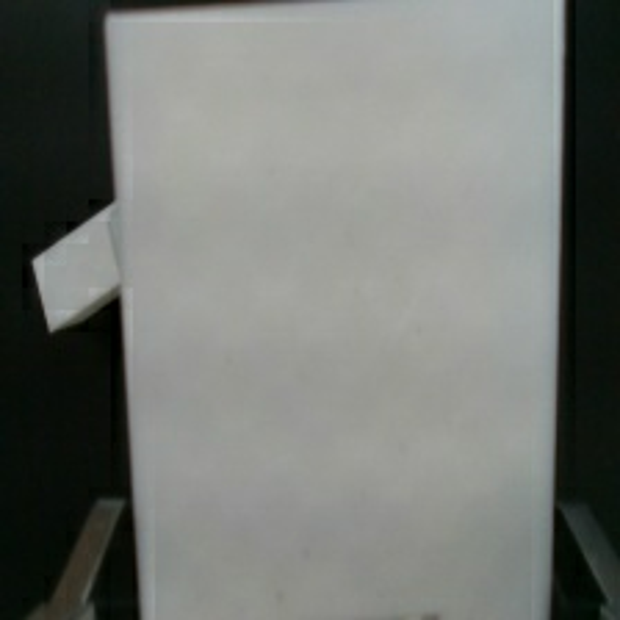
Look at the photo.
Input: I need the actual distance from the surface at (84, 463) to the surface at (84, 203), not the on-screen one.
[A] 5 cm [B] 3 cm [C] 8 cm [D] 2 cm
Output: [C]
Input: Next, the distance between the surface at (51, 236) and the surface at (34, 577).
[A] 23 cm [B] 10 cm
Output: [B]
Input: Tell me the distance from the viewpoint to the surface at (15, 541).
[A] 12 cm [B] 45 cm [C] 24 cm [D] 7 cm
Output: [C]
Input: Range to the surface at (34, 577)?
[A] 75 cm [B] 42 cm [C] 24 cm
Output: [C]
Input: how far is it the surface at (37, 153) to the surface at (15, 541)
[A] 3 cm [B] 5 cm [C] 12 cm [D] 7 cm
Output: [C]
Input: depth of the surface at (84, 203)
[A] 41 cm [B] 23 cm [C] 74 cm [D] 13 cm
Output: [B]
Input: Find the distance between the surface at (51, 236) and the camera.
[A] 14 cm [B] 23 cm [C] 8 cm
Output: [B]
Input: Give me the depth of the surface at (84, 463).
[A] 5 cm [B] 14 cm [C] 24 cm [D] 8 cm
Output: [C]
